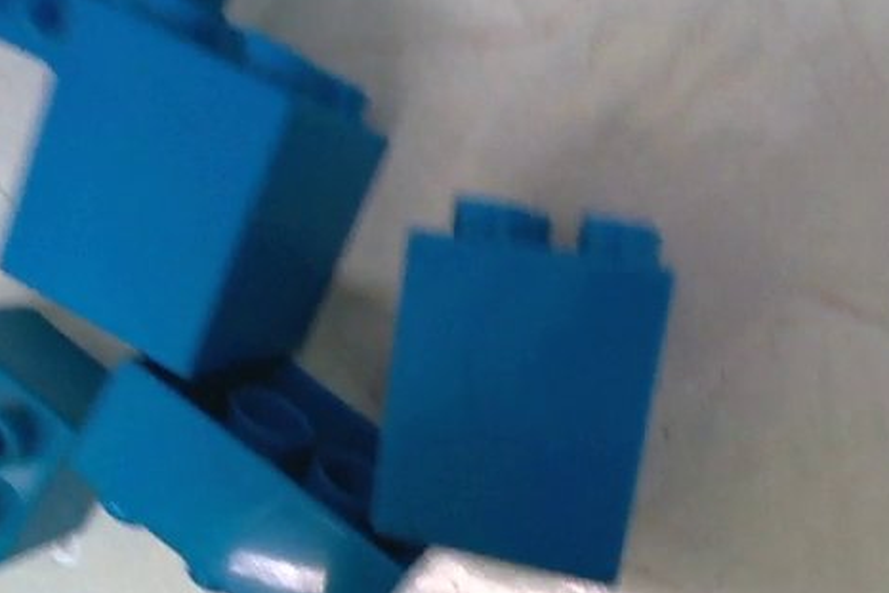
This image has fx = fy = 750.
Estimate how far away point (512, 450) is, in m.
0.089
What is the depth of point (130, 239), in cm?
9.5
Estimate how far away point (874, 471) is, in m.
0.112
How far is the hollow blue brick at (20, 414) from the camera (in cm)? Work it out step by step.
True size: about 4.2 cm
Opposite edges: (20, 309), (20, 553)
Size in pixels = 553 - 309 = 244 px
Distance from the camera = focal length * true size / size in pixels = 750 * 4.2 / 244 = 12.9 cm
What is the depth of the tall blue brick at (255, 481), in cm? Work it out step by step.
True size: about 4.7 cm
Opposite edges: (113, 374), (396, 588)
Size in pixels = sqrt((396 - 113)^2 + (588 - 374)^2) = 355 px
Distance from the camera = focal length * true size / size in pixels = 750 * 4.7 / 355 = 9.9 cm
